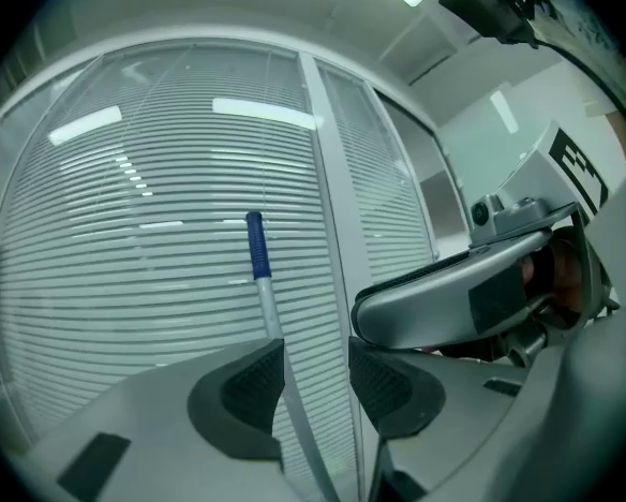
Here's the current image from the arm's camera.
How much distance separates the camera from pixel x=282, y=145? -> 40.3 centimetres
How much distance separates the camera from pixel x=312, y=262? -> 36.2 centimetres
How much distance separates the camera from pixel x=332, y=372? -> 31.8 centimetres
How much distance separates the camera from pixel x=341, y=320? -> 35.7 centimetres
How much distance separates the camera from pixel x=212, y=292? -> 26.9 centimetres
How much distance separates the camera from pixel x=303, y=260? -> 35.5 centimetres
